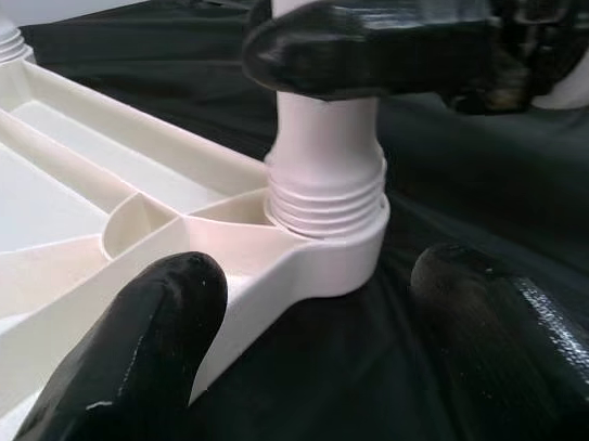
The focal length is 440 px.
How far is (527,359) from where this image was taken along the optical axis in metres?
0.06

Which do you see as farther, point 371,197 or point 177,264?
point 371,197

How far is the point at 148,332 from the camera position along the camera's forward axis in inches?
2.48

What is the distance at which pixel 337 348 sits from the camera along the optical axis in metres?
0.18

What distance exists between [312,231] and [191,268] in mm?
94

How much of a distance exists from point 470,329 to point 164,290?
0.05m

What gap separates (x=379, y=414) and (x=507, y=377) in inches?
4.09

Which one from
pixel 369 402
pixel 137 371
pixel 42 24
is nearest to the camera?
pixel 137 371

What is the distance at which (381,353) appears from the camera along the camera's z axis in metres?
0.18

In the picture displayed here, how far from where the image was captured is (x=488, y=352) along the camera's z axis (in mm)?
70

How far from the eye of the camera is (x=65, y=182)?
23.8 cm

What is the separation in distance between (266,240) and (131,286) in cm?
10.2

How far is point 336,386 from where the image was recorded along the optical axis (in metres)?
0.17

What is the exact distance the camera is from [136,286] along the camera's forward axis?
7.6 centimetres

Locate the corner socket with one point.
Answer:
(347, 264)

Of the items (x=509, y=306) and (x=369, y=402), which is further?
(x=369, y=402)

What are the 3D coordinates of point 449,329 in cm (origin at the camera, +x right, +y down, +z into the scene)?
(2.9, 2.1, 8.3)

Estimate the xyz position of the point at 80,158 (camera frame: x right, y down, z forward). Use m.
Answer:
(-0.109, -0.031, 0.220)
